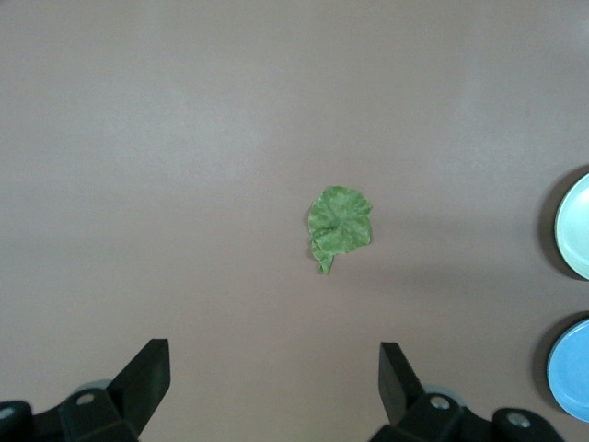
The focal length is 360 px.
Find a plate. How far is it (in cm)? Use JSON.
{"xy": [569, 354], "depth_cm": 58.5}
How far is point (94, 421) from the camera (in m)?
0.097
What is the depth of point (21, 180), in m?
0.603
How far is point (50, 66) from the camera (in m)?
0.579
